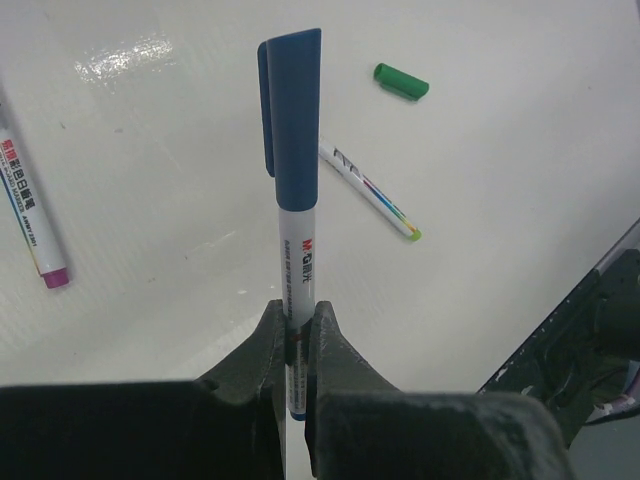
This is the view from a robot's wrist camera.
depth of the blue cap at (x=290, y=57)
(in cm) Estimated at 7.7 cm.
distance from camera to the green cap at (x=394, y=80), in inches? Around 10.4 in.
